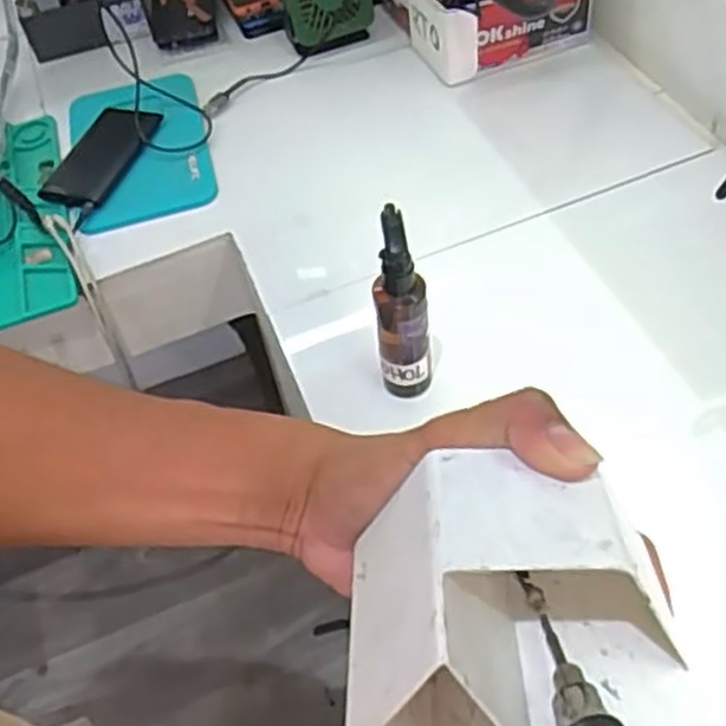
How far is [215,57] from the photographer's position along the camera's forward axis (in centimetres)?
94.4

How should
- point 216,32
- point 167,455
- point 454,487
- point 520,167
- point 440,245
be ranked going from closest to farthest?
point 454,487 → point 167,455 → point 440,245 → point 520,167 → point 216,32

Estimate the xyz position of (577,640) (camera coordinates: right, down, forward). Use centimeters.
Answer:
(7.4, 9.5, 29.8)

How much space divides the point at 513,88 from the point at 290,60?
26.1 cm

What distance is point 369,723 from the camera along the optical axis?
25.8 cm

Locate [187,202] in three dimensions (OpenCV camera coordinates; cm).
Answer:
(-17.1, -15.7, 80.7)

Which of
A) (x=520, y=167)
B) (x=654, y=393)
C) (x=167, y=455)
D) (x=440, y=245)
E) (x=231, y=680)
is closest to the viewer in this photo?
(x=167, y=455)

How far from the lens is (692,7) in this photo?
2.834ft

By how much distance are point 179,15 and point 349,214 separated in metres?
0.433

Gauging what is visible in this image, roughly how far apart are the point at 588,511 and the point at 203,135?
0.695 meters

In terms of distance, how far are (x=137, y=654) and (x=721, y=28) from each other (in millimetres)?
1216

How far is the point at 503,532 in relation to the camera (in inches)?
10.70

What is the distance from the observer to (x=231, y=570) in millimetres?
1421

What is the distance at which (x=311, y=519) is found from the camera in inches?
13.73

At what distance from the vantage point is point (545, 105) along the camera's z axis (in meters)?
0.845

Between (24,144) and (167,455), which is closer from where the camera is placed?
(167,455)

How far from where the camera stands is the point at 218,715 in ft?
4.327

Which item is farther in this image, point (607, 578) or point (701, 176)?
point (701, 176)

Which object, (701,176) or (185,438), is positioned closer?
(185,438)

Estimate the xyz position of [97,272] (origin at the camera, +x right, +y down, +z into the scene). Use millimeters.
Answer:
(-250, -87, 793)

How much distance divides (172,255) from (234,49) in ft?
1.038

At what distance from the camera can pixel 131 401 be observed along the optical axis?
37.3 centimetres

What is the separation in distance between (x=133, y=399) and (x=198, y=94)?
0.612 meters
